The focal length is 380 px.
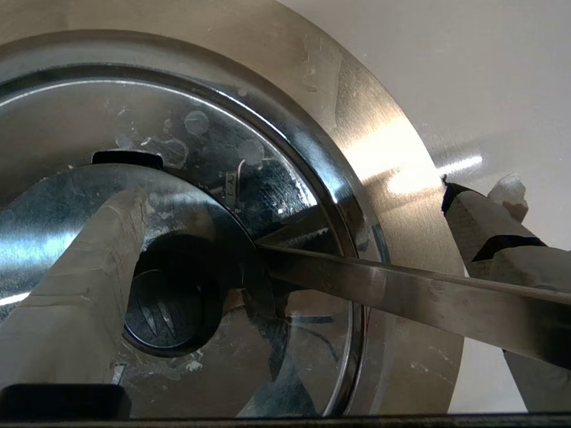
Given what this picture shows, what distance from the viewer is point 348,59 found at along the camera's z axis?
15.8 centimetres

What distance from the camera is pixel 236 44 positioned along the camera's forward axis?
0.154 meters

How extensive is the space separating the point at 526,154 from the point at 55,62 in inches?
8.16

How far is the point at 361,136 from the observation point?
0.161 metres

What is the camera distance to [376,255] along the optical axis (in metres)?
0.160

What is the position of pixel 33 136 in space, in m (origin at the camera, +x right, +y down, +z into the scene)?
(-0.102, -0.031, 0.148)

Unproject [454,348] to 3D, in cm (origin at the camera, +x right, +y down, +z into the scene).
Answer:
(6.8, 5.5, 15.8)

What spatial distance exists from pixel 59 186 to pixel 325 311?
0.114 metres

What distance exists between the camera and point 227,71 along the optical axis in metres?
0.156

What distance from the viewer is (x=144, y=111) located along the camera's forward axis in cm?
16.0

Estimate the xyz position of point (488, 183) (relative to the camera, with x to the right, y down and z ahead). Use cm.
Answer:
(9.1, -1.4, 17.6)

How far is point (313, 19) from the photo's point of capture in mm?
164

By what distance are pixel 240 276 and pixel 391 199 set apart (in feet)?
0.227

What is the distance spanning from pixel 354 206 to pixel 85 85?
12.4 centimetres

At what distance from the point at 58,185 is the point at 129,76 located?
0.054 m

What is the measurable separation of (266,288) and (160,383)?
5.6 cm

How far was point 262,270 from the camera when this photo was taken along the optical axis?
150mm

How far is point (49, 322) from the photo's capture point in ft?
0.231
